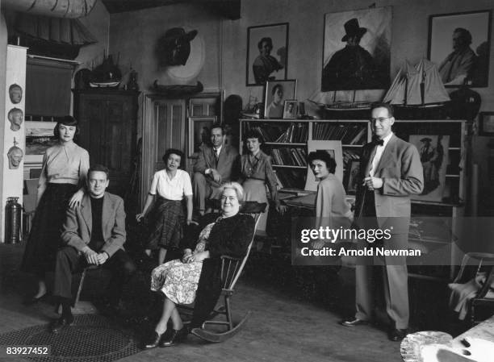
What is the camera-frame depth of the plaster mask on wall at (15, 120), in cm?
710.2
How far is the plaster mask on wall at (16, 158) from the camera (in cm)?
713.7
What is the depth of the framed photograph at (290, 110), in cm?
745.3
